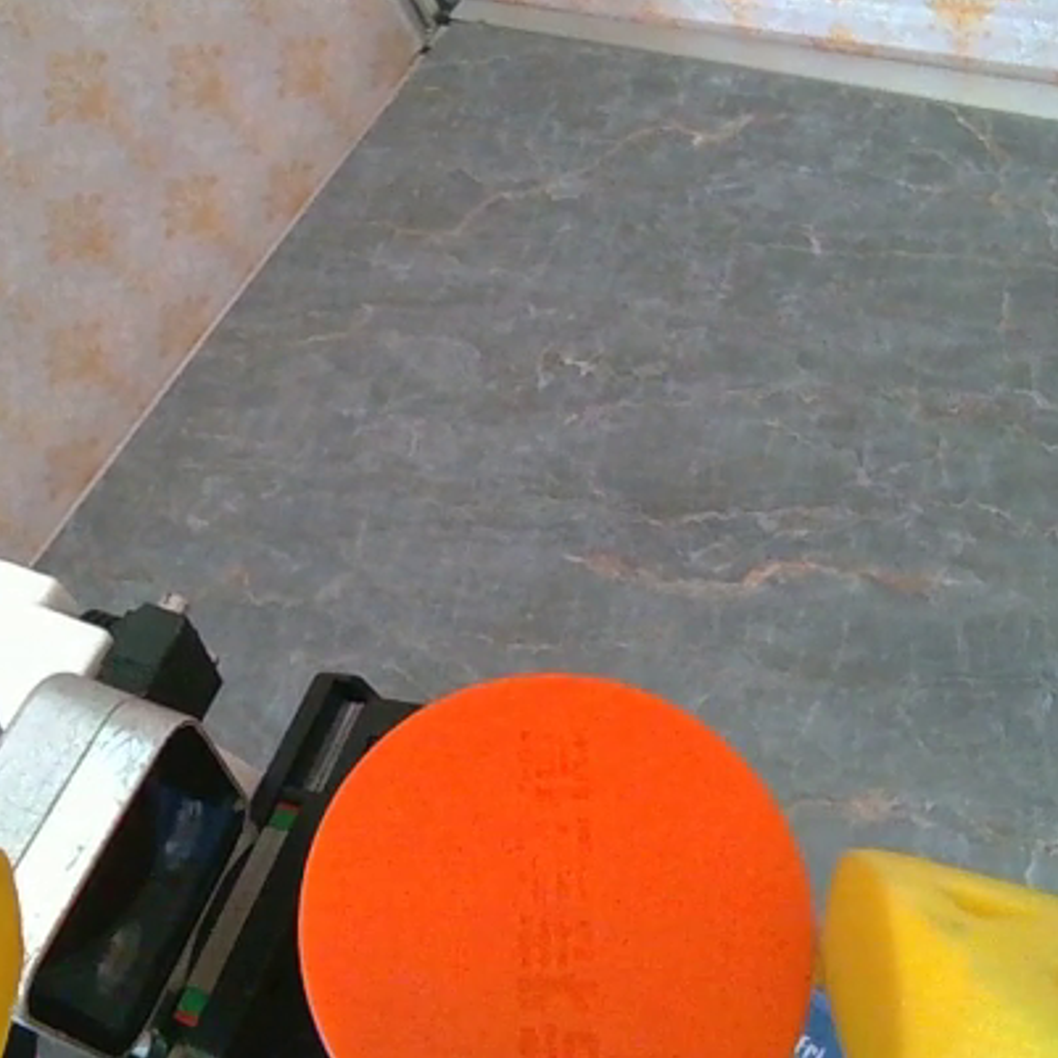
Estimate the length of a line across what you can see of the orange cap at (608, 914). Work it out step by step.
Real size ≈ 4.7 cm
Endpoints: (302, 914), (811, 914)
Apparent size = 811 - 302 = 509 px
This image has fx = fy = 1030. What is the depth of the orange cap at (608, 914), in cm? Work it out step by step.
Distance from the camera = focal length × real size / apparent size = 1030 × 4.7 / 509 = 9.5 cm
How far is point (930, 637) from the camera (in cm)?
43.6
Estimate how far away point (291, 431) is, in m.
0.68
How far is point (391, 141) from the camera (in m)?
0.76
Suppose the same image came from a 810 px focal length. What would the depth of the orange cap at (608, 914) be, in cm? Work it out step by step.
Distance from the camera = focal length × real size / apparent size = 810 × 4.7 / 509 = 7.5 cm
